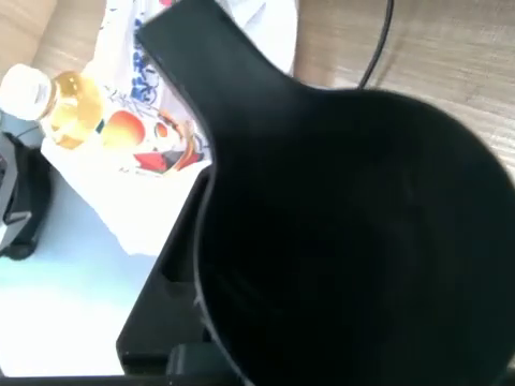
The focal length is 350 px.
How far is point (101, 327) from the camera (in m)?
1.405
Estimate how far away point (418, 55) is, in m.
0.286
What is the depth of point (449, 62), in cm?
27.2
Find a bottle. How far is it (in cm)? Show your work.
Pixel: (90, 117)
Endpoints: (88, 152), (116, 90)
Apparent span = √((116 − 88)² + (152 − 90)²) = 68 px
True span ≈ 6.1 cm
Depth = focal length × true span / apparent span = 350 × 6.1 / 68 = 31.4 cm
